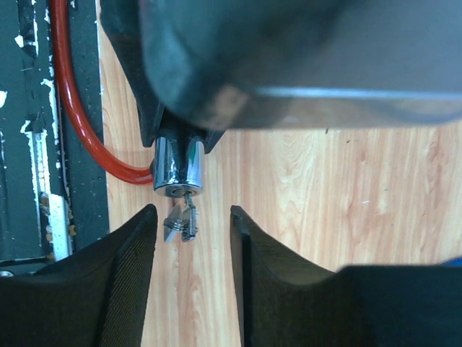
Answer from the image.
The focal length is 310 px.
### Within 0.04 meters, is the end effector aimed at the cylinder @ x=177, y=170?
yes

### Say how far the tool tip is from the key @ x=183, y=220. Give it in metres.
0.006 meters

